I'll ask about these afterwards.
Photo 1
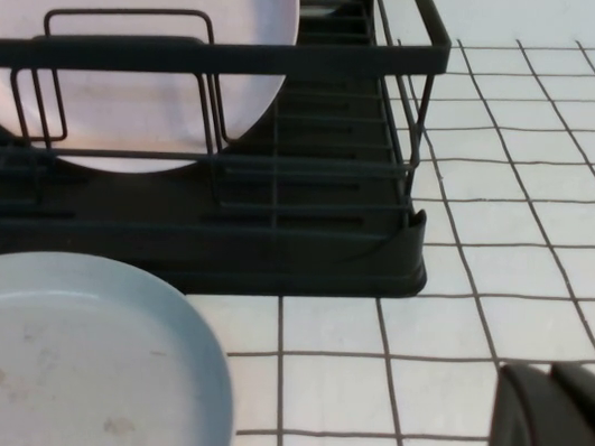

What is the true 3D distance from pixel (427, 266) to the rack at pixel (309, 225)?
About 57 millimetres.
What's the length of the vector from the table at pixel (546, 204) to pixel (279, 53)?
About 183 millimetres.
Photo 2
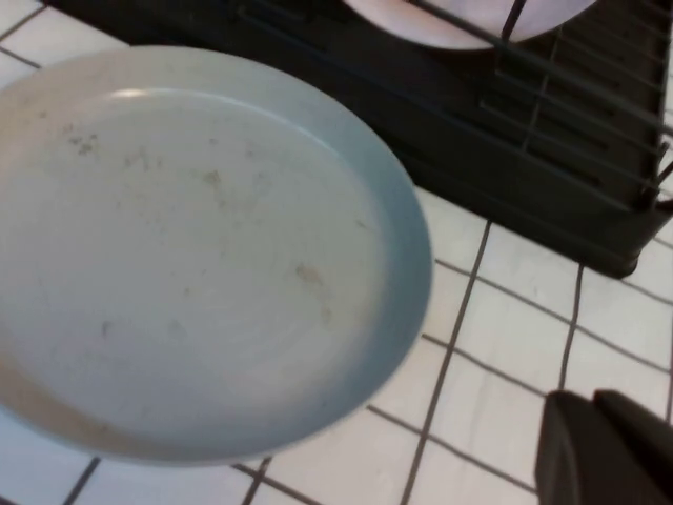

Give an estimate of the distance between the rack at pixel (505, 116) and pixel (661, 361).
About 121 millimetres.
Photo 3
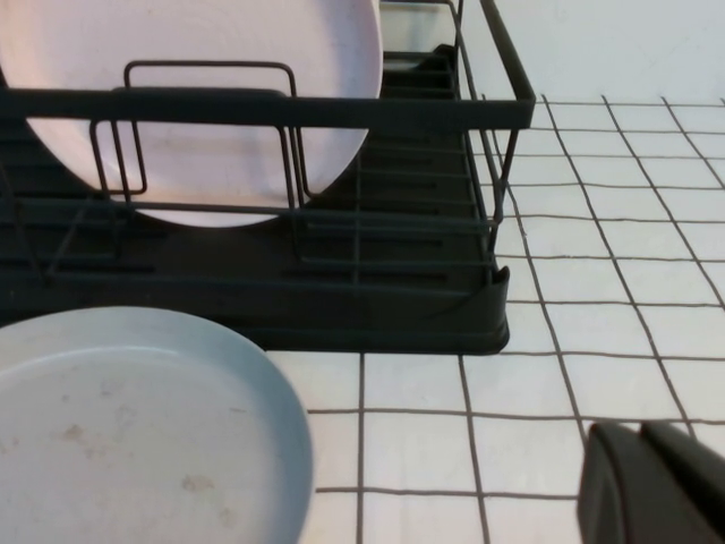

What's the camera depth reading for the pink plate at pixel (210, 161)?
About 355 millimetres.
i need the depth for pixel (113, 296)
About 301 millimetres.
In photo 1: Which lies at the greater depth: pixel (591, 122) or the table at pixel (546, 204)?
Pixel (591, 122).
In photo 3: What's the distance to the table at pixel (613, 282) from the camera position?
About 340 millimetres.
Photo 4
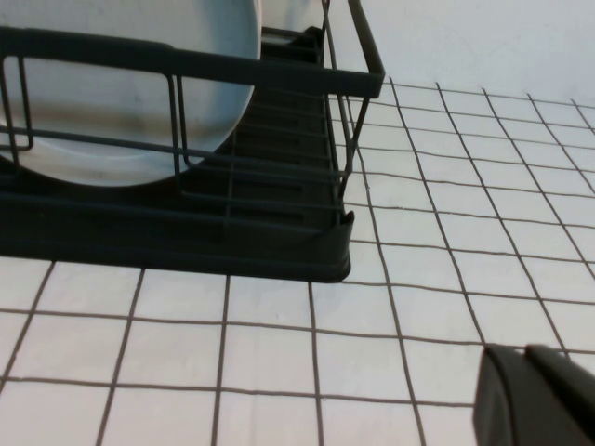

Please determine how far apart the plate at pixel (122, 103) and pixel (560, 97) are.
About 411 millimetres.
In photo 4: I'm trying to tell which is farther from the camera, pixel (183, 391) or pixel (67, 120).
Pixel (67, 120).
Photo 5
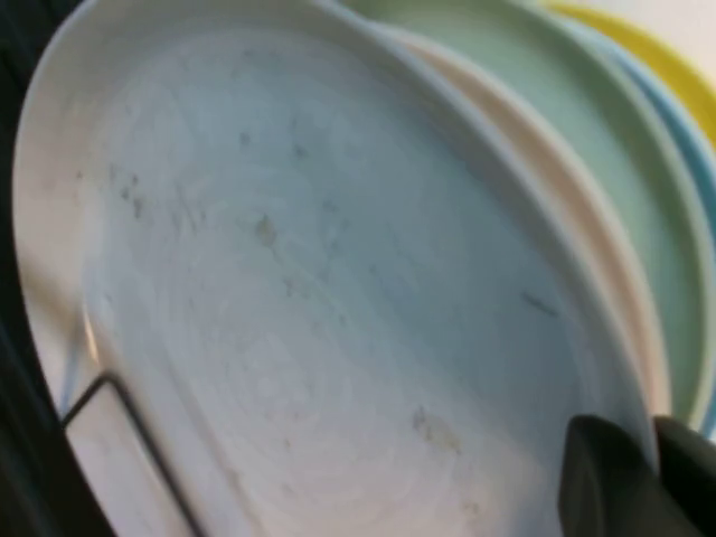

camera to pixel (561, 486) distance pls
About 118 millimetres.
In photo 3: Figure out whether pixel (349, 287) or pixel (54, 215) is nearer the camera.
Pixel (349, 287).
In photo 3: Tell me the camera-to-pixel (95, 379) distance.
About 275 millimetres.
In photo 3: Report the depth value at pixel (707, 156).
About 438 millimetres.
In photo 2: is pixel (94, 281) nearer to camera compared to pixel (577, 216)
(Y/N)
Y.
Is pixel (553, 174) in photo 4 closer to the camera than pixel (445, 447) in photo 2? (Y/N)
N.
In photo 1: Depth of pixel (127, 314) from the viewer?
About 277 millimetres.
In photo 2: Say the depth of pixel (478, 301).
About 243 millimetres.
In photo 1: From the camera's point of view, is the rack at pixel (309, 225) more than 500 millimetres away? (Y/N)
N.
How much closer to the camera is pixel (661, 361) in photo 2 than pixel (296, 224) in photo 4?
57 millimetres.
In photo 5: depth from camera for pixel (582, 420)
About 111 millimetres.
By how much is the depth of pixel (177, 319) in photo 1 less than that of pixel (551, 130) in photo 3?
187 millimetres.
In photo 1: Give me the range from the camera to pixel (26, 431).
About 236 millimetres.
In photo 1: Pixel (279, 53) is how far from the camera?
About 246 millimetres.
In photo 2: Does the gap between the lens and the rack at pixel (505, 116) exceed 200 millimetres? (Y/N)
Y.
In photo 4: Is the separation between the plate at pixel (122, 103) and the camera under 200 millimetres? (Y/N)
N.
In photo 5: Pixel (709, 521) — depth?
About 91 millimetres.
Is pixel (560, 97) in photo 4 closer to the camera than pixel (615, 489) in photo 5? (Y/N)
N.
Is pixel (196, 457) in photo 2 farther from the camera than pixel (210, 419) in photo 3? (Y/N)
N.
